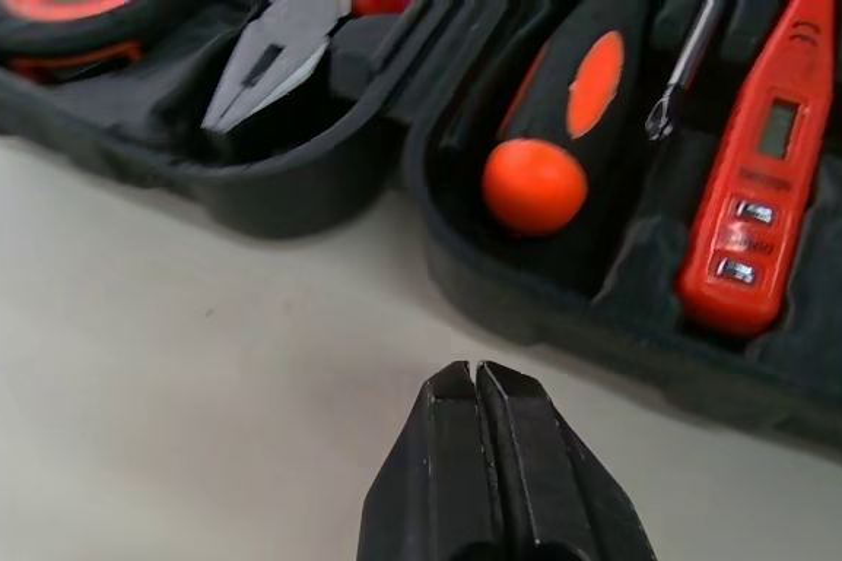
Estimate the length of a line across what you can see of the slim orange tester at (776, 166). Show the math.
True size ≈ 1.8 cm
Edge pixels: (716, 151), (812, 175)
Size in the image = √((812 - 716)² + (175 - 151)²) = 99 px
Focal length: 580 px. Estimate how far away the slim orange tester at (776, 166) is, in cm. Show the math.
Distance from the camera = focal length · true size / size in the image = 580 · 1.8 / 99 = 10.5 cm
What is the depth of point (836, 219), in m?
0.104
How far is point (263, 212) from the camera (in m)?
0.121
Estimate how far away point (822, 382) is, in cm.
8.9
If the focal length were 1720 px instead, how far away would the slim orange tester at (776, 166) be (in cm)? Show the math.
Distance from the camera = focal length · true size / size in the image = 1720 · 1.8 / 99 = 31.3 cm
